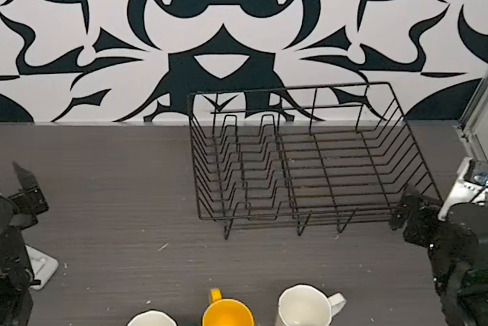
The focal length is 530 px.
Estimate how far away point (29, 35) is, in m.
1.10
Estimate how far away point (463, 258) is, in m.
0.61
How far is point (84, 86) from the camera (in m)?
1.20
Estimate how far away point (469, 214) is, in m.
0.61
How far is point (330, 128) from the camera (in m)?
1.24
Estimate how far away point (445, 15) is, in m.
1.07
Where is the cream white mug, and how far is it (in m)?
(304, 313), 0.888 m
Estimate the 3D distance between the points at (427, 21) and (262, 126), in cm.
39.4
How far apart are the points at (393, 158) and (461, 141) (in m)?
0.25
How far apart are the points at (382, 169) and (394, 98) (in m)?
0.15
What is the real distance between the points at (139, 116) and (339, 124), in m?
0.48
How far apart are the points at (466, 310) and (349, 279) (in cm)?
40.2
